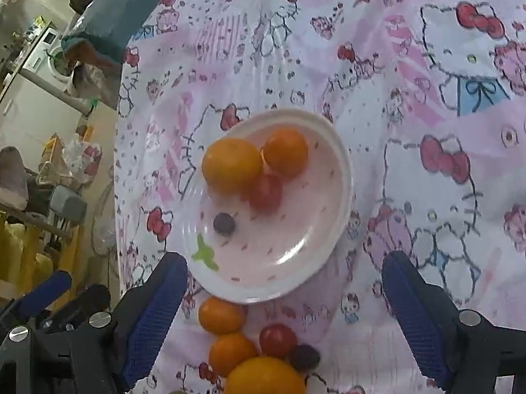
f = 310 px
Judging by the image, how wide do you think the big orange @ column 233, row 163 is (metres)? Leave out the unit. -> 0.059
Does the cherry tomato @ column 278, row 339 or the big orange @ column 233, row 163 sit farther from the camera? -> big orange
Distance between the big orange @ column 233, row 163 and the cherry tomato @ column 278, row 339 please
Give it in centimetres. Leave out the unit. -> 16.7
